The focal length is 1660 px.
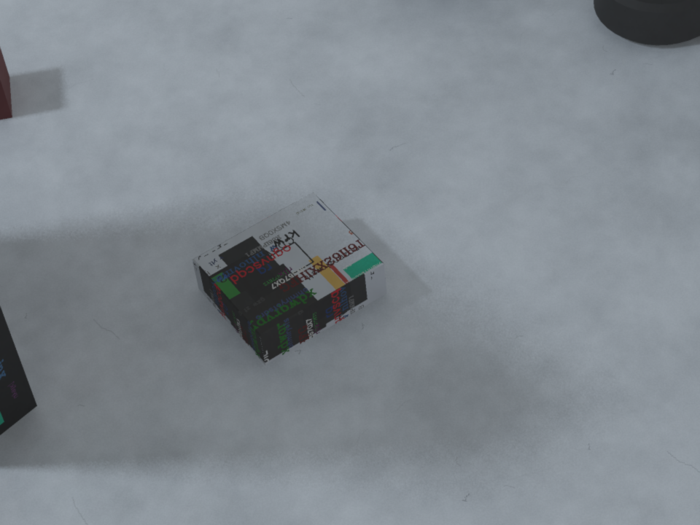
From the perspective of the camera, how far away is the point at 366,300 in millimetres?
958

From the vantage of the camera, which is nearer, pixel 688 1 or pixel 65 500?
pixel 65 500

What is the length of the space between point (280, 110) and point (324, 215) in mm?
127

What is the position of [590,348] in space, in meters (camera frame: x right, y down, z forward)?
(0.134, 0.048, 0.929)

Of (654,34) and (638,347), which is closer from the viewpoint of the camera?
(638,347)

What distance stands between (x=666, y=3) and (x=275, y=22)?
262 millimetres

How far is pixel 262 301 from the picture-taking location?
3.063ft

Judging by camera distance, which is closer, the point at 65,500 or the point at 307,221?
the point at 65,500

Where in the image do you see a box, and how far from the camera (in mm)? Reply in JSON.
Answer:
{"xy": [289, 277], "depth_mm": 944}

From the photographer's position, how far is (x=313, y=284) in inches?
36.97

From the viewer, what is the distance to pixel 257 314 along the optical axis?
92.8 cm

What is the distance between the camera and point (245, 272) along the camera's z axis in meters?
0.949

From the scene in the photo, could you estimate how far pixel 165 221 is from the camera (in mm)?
1018

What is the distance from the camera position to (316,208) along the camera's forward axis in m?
0.977

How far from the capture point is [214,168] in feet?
3.427

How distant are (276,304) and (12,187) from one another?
8.61 inches

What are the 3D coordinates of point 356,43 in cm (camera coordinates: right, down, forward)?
(0.5, -14.7, 111.1)

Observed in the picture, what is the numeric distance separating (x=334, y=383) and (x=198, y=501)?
0.103 metres
